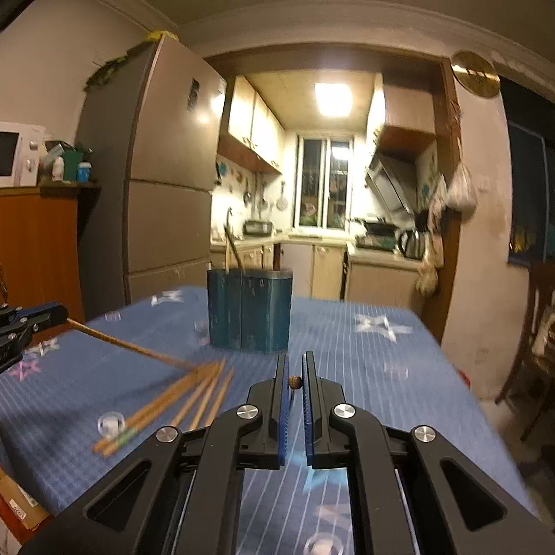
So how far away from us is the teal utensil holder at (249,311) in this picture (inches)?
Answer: Somewhere near 16.7 inches.
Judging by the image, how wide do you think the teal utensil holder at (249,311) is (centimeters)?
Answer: Close to 14.2 centimeters.
